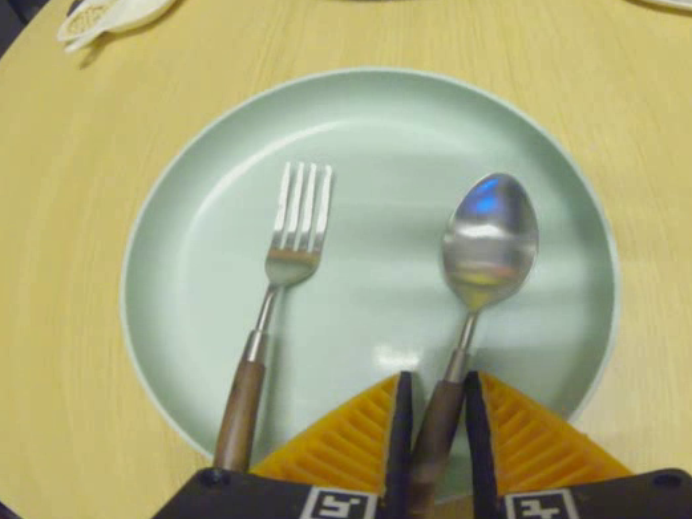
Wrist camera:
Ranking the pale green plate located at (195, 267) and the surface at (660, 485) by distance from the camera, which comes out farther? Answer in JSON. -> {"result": "pale green plate located at (195, 267)"}
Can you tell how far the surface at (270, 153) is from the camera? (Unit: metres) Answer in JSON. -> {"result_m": 0.205}
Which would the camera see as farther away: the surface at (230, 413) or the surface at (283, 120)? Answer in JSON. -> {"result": "surface at (283, 120)"}
